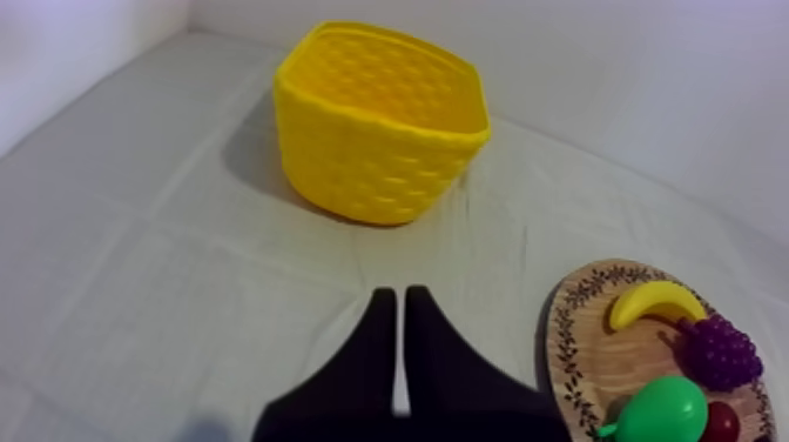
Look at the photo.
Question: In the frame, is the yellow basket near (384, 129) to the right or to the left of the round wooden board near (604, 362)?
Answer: left

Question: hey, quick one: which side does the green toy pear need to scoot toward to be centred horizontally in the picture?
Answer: left

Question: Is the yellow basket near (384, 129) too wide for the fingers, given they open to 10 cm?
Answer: yes

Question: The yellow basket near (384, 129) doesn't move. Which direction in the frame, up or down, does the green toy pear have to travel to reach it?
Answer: up

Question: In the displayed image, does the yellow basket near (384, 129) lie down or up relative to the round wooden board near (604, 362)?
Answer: up

